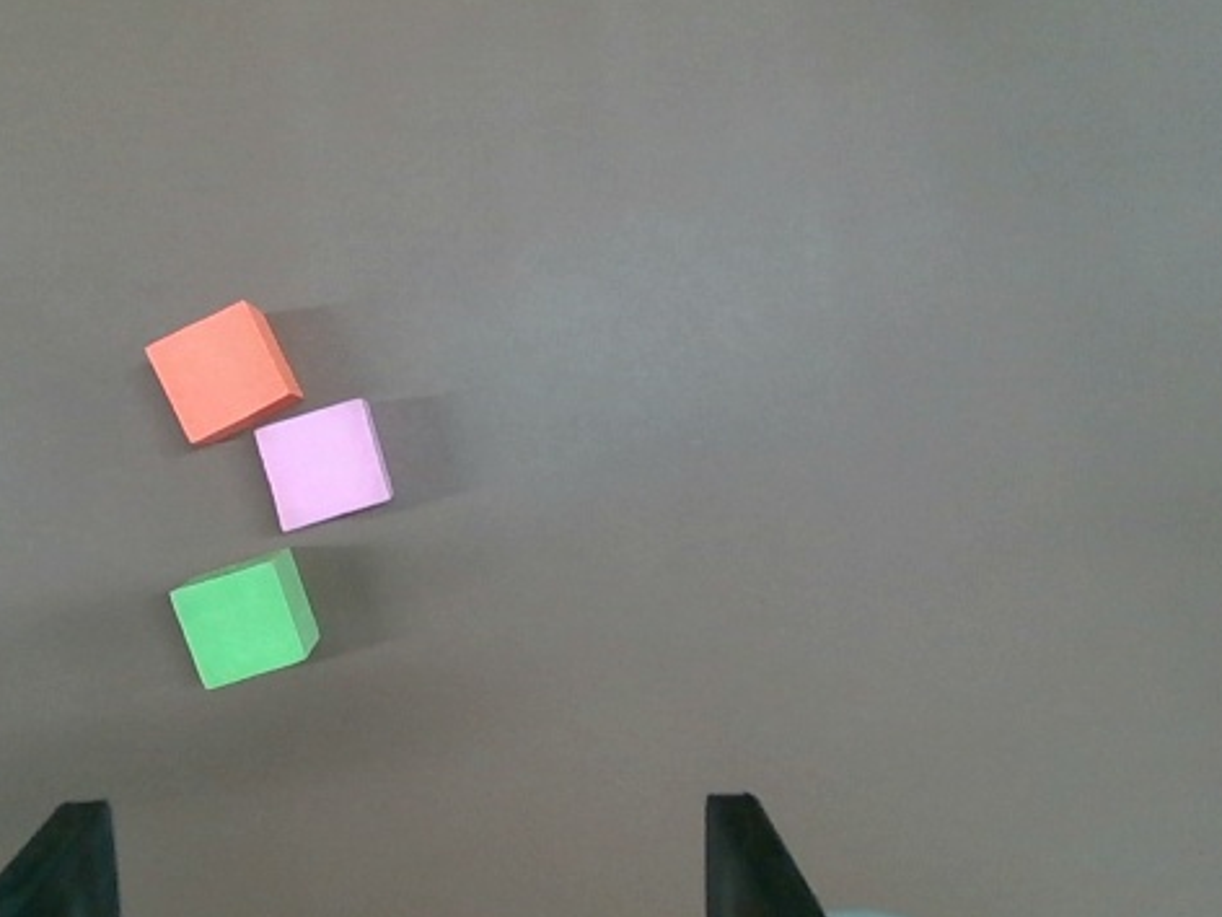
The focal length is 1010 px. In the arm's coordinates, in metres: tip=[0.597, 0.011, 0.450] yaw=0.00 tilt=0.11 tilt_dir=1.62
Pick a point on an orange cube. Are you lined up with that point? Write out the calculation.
Orange cube: pixel (223, 369)
Spot straight below the gripper: (461, 537)
Error right in the image ≈ -0.129 m
Error up in the image ≈ 0.100 m
Image right, in the arm's axes = (cos(yaw), sin(yaw)) = (cos(0.00), sin(0.00)) = (1.000, 0.000)
Image up, in the arm's axes = (-sin(yaw), cos(yaw)) = (0.000, 1.000)
Move = error right × image right + error up × image up = -0.129 × (1.000, 0.000) + 0.100 × (0.000, 1.000) = (-0.129, 0.100) m
Goal = tip + move = (0.597, 0.011) + (-0.129, 0.100) = (0.468, 0.111) m
Distance to move = √((-0.129)² + 0.100²) = 0.163 m
Lined up (within 0.02 m)? 0.163 ≥ 0.02, so no
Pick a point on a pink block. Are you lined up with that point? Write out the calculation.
Pink block: pixel (322, 454)
Spot straight below the gripper: (461, 537)
Error right in the image ≈ -0.075 m
Error up in the image ≈ 0.052 m
Image right, in the arm's axes = (cos(yaw), sin(yaw)) = (cos(0.00), sin(0.00)) = (1.000, 0.000)
Image up, in the arm's axes = (-sin(yaw), cos(yaw)) = (0.000, 1.000)
Move = error right × image right + error up × image up = -0.075 × (1.000, 0.000) + 0.052 × (0.000, 1.000) = (-0.075, 0.052) m
Goal = tip + move = (0.597, 0.011) + (-0.075, 0.052) = (0.522, 0.063) m
Distance to move = √((-0.075)² + 0.052²) = 0.091 m
Lined up (within 0.02 m)? 0.091 ≥ 0.02, so no
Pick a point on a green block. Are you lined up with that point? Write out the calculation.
Green block: pixel (247, 615)
Spot straight below the gripper: (461, 537)
Error right in the image ≈ -0.117 m
Error up in the image ≈ -0.036 m
Image right, in the arm's axes = (cos(yaw), sin(yaw)) = (cos(0.00), sin(0.00)) = (1.000, 0.000)
Image up, in the arm's axes = (-sin(yaw), cos(yaw)) = (0.000, 1.000)
Move = error right × image right + error up × image up = -0.117 × (1.000, 0.000) + (-0.036) × (0.000, 1.000) = (-0.117, -0.036) m
Goal = tip + move = (0.597, 0.011) + (-0.117, -0.036) = (0.480, -0.025) m
Distance to move = √((-0.117)² + (-0.036)²) = 0.122 m
Lined up (within 0.02 m)? 0.122 ≥ 0.02, so no
